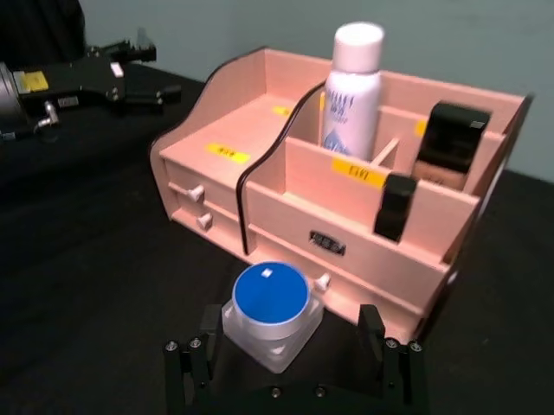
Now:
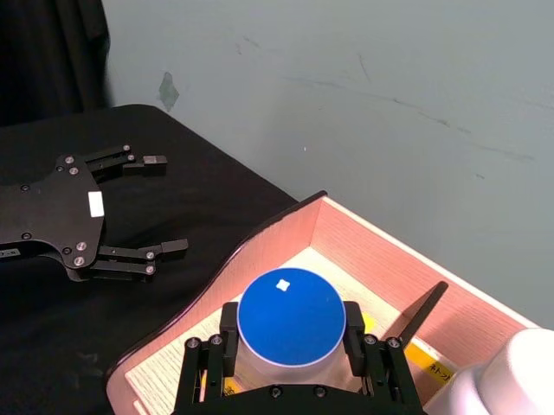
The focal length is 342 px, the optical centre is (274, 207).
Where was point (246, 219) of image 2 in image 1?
hidden
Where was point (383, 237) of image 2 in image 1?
[305, 59]
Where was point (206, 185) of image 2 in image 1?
[191, 102]
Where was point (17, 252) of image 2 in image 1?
[77, 102]
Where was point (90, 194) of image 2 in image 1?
[112, 64]
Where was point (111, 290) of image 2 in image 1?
[136, 164]
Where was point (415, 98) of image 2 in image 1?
out of view
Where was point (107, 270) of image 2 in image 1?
[133, 101]
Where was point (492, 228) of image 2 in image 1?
[397, 63]
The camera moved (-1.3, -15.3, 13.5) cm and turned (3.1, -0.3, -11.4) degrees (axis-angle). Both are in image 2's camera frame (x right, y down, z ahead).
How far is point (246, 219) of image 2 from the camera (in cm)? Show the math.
Match in image 1: hidden, so can't triangulate
Depth ≈ 45.2 cm
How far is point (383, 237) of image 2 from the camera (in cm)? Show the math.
Match in image 1: (305, 59)
Lens distortion: small
With the camera's turn undone = (305, 59) rotated by (-3.1, 0.3, 11.4) degrees = (332, 89)
Shift in y = 89 - 237 = -148 px
Pixels from centre = 89 - 207 = -118 px
Depth = (focal length × move down - pixels from centre × move ahead) / shift = (342 × (-15.3) - (-118) × 13.5) / (-148) = (-5232.6 - (-1593)) / (-148) = -3639.6 / (-148) = 24.6 cm
